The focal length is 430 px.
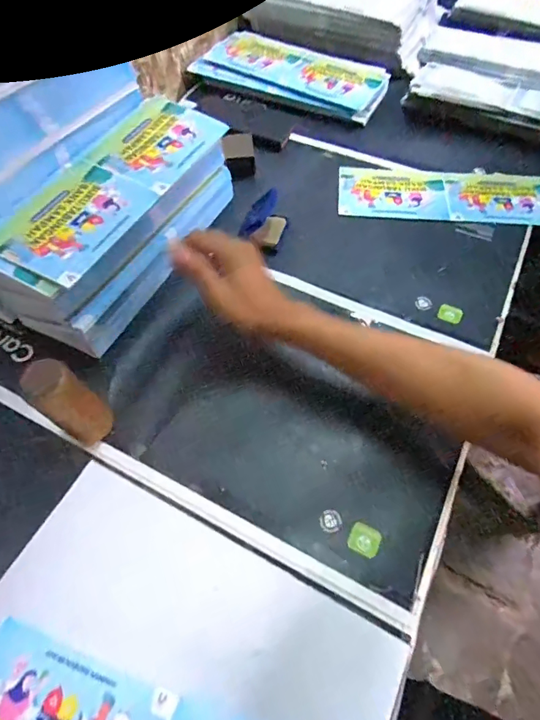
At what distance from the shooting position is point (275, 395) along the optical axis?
18.25 inches

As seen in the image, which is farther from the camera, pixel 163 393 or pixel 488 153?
pixel 488 153

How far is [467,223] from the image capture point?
24.01 inches

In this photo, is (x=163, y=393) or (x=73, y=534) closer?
(x=73, y=534)

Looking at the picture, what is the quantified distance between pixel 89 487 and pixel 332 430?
240 millimetres

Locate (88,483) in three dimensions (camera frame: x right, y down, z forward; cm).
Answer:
(-17.2, 11.7, 41.1)

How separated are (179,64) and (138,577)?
2.743 ft

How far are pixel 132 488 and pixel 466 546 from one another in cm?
105.0

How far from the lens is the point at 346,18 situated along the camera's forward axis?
2.585 ft

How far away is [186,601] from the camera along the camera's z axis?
14.61 inches

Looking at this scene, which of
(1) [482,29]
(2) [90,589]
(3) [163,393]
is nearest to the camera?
(2) [90,589]

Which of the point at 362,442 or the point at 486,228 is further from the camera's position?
the point at 486,228

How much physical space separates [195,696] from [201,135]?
1.949 ft

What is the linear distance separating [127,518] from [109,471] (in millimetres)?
52

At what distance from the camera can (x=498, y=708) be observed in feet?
3.160

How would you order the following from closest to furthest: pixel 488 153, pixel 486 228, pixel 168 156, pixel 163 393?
1. pixel 163 393
2. pixel 168 156
3. pixel 486 228
4. pixel 488 153

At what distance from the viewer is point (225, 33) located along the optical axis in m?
0.850

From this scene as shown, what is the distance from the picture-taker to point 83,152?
1.713 ft

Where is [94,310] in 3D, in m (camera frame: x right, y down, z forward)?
(-0.186, -0.053, 0.460)

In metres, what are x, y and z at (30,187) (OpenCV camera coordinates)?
(-0.270, -0.195, 0.489)

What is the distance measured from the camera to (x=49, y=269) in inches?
16.67

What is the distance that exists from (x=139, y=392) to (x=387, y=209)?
1.416ft

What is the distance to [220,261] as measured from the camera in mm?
400
